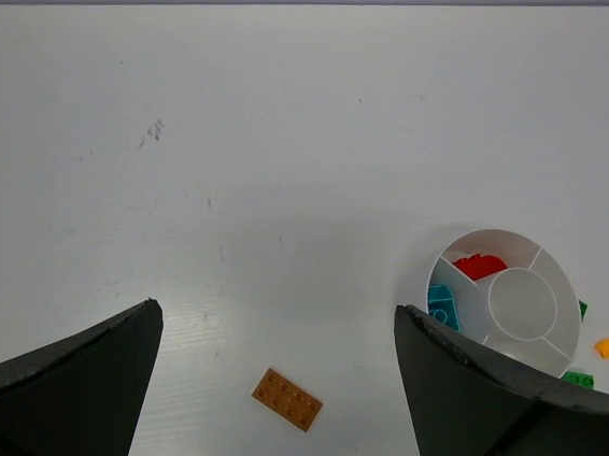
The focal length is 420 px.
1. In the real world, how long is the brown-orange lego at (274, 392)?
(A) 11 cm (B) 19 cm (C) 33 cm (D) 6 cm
D
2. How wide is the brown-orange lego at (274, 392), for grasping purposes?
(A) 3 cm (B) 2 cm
A
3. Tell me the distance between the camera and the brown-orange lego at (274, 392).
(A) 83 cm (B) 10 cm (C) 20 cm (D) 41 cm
D
